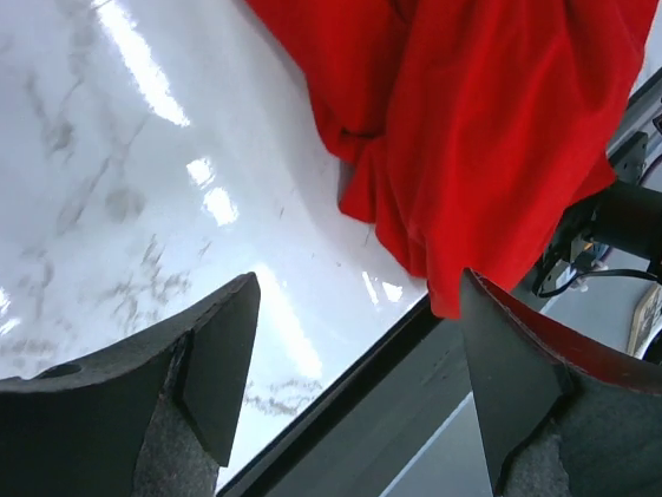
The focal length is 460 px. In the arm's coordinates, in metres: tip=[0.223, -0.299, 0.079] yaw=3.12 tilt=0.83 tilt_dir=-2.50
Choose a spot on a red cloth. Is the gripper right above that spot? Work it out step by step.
Red cloth: pixel (471, 67)
Spot straight below the gripper: (247, 218)
Error right in the image ~ 0.075 m
Error up in the image ~ 0.062 m
Image right, in the arm's axes = (cos(yaw), sin(yaw)) = (cos(3.12), sin(3.12)) = (-1.000, 0.022)
Image up, in the arm's axes = (-sin(yaw), cos(yaw)) = (-0.022, -1.000)
Move = error right * image right + error up * image up = 0.075 * (-1.000, 0.022) + 0.062 * (-0.022, -1.000) = (-0.076, -0.060) m
New position = tip + move = (0.223, -0.299) + (-0.076, -0.060) = (0.147, -0.359) m
Distance to move = sqrt((-0.076)**2 + (-0.060)**2) = 0.097 m
Lined up (within 0.02 m)? 0.097 >= 0.02, so no
